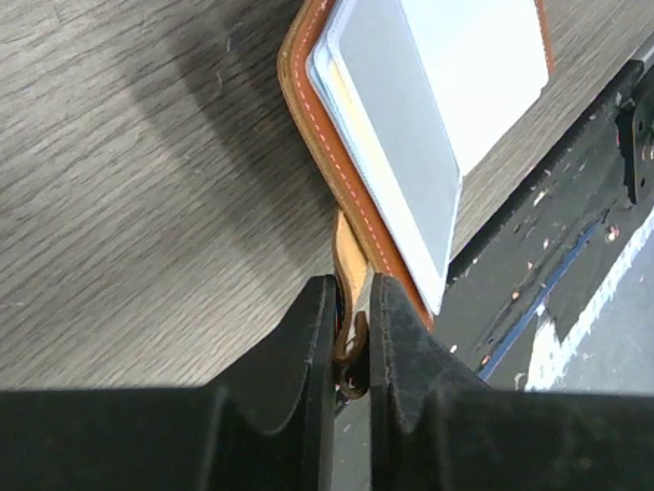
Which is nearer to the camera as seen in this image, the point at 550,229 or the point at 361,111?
the point at 361,111

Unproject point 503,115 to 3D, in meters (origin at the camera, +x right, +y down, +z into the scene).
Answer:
(0.070, -0.051, 0.246)

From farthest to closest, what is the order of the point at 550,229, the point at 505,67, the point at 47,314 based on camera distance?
the point at 550,229
the point at 505,67
the point at 47,314

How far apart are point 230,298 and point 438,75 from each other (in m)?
0.101

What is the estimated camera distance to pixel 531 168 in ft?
0.961

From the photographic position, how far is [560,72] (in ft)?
0.965

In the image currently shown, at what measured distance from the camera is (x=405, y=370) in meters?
0.086

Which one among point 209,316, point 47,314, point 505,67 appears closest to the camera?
point 47,314

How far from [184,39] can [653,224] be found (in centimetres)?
38.4

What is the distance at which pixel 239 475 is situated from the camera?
48mm

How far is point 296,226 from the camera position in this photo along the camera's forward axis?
0.638 feet

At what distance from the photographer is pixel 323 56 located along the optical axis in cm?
14.0

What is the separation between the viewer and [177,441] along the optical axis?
0.036 meters

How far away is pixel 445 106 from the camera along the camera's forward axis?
0.714 ft

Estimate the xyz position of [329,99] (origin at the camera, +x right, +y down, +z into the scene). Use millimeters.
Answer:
(1, -33, 142)

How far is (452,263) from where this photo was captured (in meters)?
0.269

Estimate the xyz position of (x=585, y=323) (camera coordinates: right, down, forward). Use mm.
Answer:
(156, 47, 379)

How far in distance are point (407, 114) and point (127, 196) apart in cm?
8.1

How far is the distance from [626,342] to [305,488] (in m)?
0.426

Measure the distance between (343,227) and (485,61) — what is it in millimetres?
110

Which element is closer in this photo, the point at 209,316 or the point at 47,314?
the point at 47,314

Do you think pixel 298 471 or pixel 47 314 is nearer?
pixel 298 471

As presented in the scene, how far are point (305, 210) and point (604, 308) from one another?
275mm
